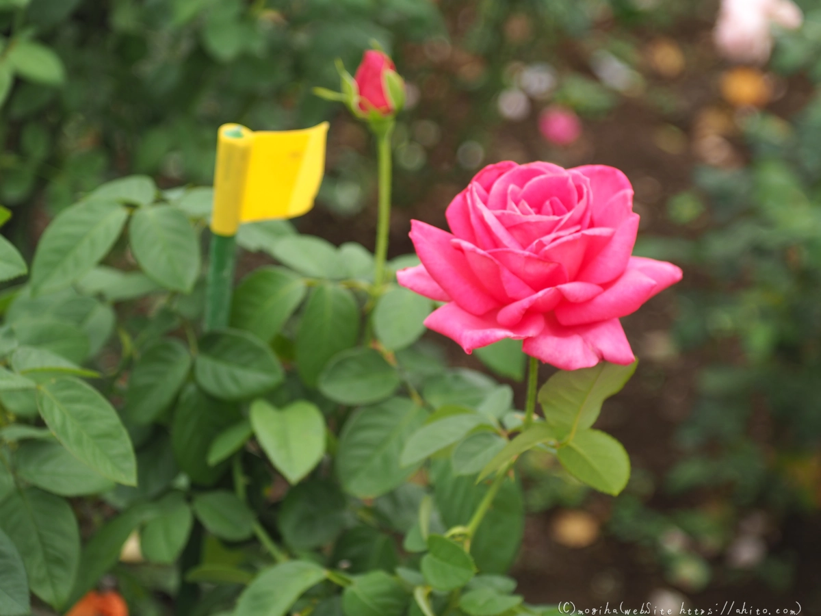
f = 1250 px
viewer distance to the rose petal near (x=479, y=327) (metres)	0.457
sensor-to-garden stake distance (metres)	0.568
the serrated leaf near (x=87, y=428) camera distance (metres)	0.498
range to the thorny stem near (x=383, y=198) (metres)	0.602
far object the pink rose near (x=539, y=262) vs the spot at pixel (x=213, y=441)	spot at pixel (x=213, y=441)
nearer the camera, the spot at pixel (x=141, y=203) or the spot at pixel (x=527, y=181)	spot at pixel (x=527, y=181)
